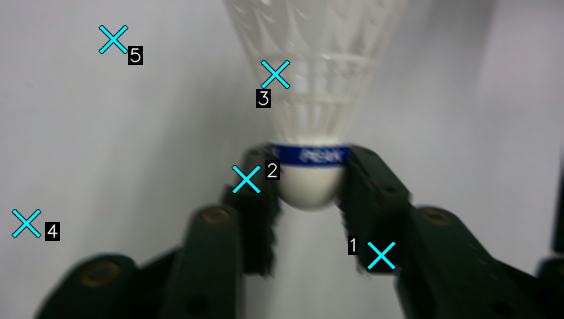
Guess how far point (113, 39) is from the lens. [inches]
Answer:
7.1 in.
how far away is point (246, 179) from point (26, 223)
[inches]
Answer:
6.4 in.
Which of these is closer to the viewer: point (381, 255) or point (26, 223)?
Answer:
Point (381, 255).
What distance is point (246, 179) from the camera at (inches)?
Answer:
3.2 in.
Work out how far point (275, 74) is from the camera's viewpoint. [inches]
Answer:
2.8 in.
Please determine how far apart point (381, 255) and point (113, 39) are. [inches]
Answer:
7.7 in.
